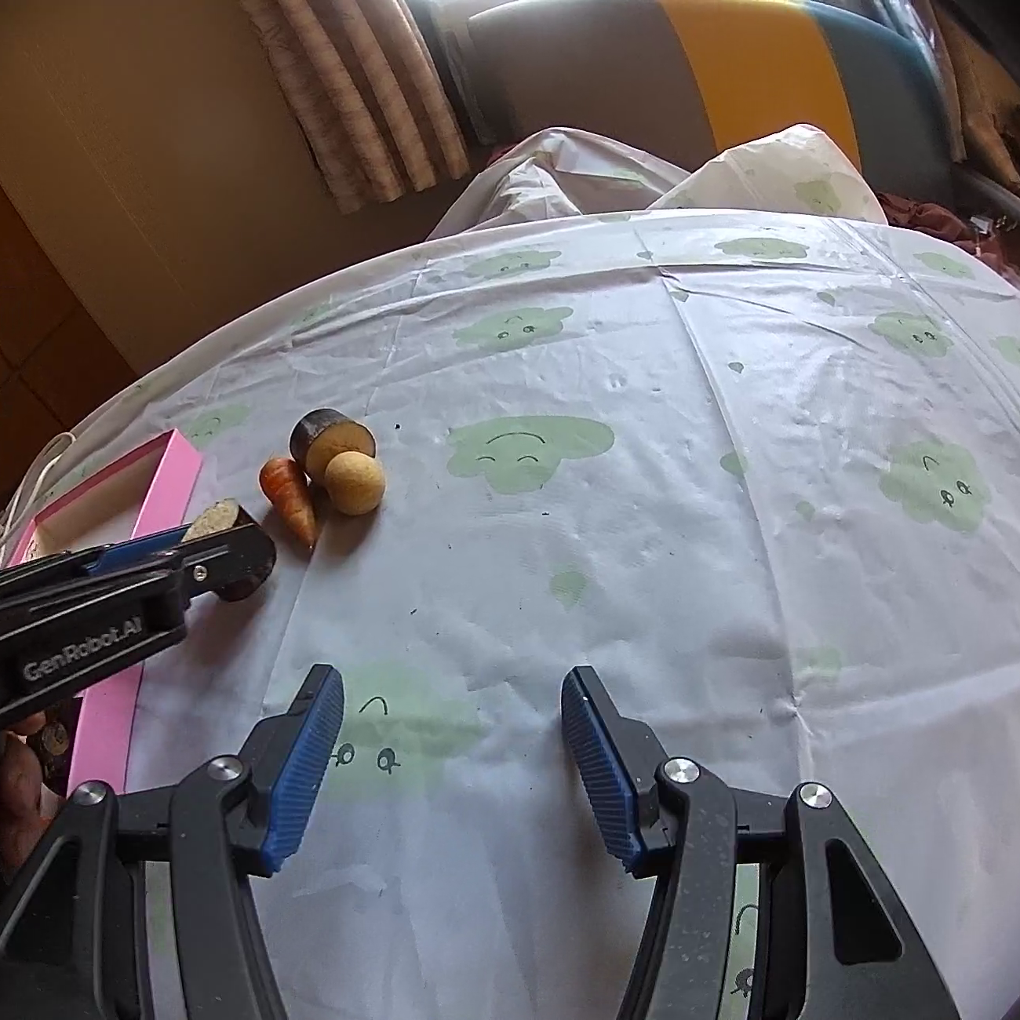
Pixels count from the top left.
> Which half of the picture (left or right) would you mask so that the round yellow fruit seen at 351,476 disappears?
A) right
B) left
B)
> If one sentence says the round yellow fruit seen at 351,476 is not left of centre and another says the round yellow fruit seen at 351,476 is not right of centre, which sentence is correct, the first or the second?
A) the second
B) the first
A)
